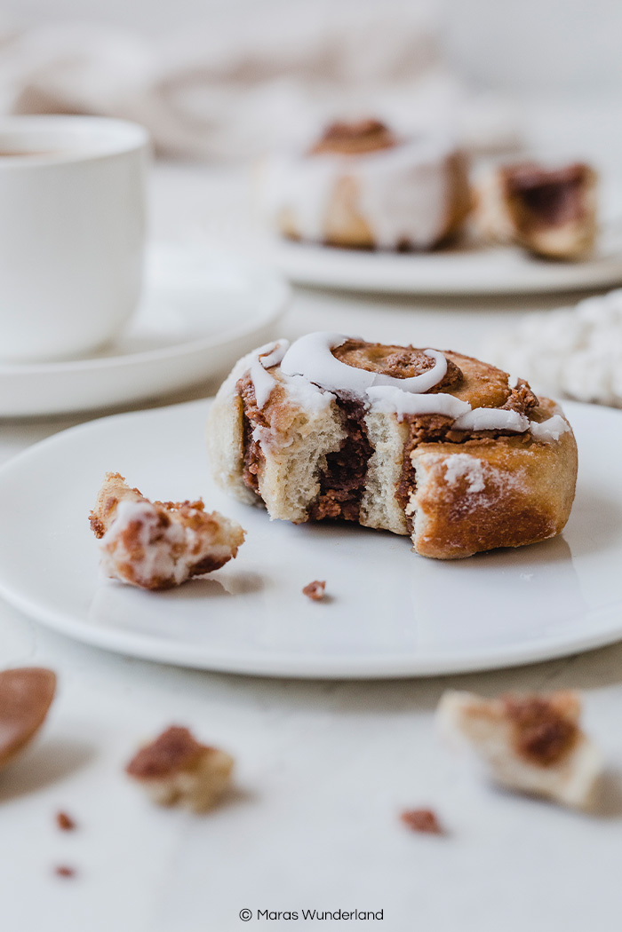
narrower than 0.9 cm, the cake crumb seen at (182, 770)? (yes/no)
No.
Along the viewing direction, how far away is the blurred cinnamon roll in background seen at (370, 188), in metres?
0.649
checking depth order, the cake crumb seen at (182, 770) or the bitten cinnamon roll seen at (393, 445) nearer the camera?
cake crumb
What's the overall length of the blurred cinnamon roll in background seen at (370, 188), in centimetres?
8.4
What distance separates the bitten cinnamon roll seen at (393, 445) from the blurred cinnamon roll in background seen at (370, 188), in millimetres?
274
